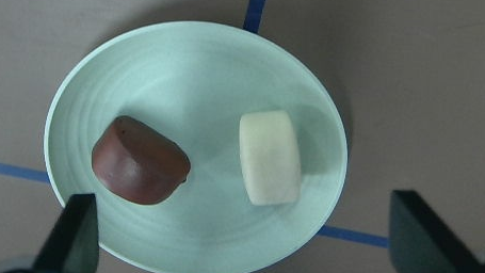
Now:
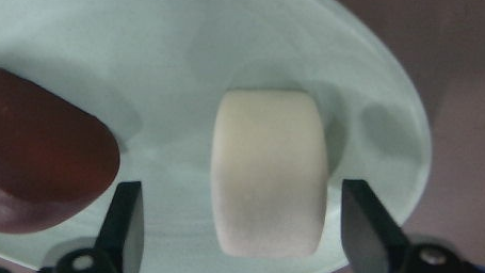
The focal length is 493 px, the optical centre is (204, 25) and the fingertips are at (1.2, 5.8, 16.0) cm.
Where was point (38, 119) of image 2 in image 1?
[150, 136]
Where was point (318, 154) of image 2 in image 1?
[292, 141]
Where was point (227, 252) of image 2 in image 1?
[254, 203]
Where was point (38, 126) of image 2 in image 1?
[151, 139]
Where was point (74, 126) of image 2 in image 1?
[166, 143]
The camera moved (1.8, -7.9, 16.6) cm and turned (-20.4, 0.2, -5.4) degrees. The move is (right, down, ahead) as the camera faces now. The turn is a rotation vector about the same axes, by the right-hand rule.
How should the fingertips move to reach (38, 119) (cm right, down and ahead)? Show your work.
Same point in image 1: (150, 136)
Lens distortion: small
Without the rotation = (150, 136) rotated by (20.4, -0.2, 5.4) degrees = (147, -47)
Disparity in y = -47 - 119 = -166 px
Pixels from centre = -47 - 25 = -72 px
Depth = (focal length · move down - pixels from centre · move ahead) / disparity = (493 · (-7.9) - (-72) · 16.6) / (-166) = (-3894.7 - (-1195.2)) / (-166) = -2699.5 / (-166) = 16.3 cm
Right of the camera = (x - centre x) · depth / focal length = (38 - 204) · 16.3 / 493 = -5.5 cm
Down from the camera = (y - centre y) · depth / focal length = (119 - 25) · 16.3 / 493 = 3.1 cm
Offset = (right, down, depth) - fingertips = (-5.5, 3.1, 16.3) - (1.2, 5.8, 16.0) = (-6.7, -2.7, 0.3) cm
Between the fingers? no
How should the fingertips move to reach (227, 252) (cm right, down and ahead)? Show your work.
Same point in image 1: (254, 203)
Lens distortion: small
Without the rotation = (254, 203) rotated by (20.4, -0.2, 5.4) degrees = (241, 24)
Disparity in y = 24 - 252 = -228 px
Pixels from centre = 24 - 25 = -1 px
Depth = (focal length · move down - pixels from centre · move ahead) / disparity = (493 · (-7.9) - (-1) · 16.6) / (-228) = (-3894.7 - (-16.6)) / (-228) = -3878.1 / (-228) = 17.0 cm
Right of the camera = (x - centre x) · depth / focal length = (227 - 204) · 17.0 / 493 = 0.8 cm
Down from the camera = (y - centre y) · depth / focal length = (252 - 25) · 17.0 / 493 = 7.8 cm
Offset = (right, down, depth) - fingertips = (0.8, 7.8, 17.0) - (1.2, 5.8, 16.0) = (-0.4, 2.0, 1.0) cm
Between the fingers? no
